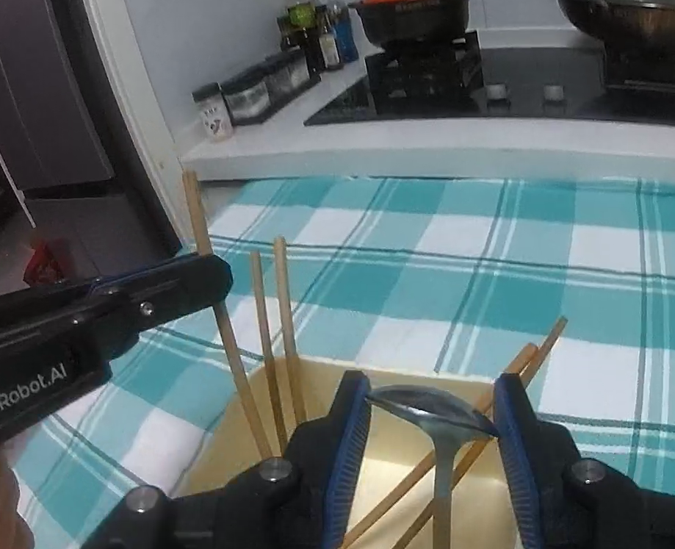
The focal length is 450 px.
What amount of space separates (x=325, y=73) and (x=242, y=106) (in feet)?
1.009

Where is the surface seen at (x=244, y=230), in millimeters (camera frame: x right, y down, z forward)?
(-135, -62, 644)

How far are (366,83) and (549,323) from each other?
0.658 meters

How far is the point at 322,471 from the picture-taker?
0.269 feet

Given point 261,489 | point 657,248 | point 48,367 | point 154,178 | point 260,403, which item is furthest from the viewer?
point 154,178

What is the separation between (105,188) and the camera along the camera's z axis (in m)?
0.935

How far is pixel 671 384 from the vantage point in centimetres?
27.3

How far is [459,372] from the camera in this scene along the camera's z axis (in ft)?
1.169

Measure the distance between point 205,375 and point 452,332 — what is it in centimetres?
25.0

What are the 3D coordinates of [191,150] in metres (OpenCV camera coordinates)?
(-0.297, -0.239, 0.840)

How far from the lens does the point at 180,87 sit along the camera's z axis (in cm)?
78.9

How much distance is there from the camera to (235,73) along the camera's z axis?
0.902 metres

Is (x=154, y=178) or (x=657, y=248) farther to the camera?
(x=154, y=178)

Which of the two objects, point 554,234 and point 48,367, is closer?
point 48,367

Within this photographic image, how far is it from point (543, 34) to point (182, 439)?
102.8 centimetres

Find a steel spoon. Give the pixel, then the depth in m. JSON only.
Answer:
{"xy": [432, 405], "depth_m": 0.116}

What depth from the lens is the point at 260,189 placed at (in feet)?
2.390

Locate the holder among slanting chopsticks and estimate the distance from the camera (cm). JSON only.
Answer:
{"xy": [407, 498], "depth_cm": 27.9}

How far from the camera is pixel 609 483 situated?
63mm
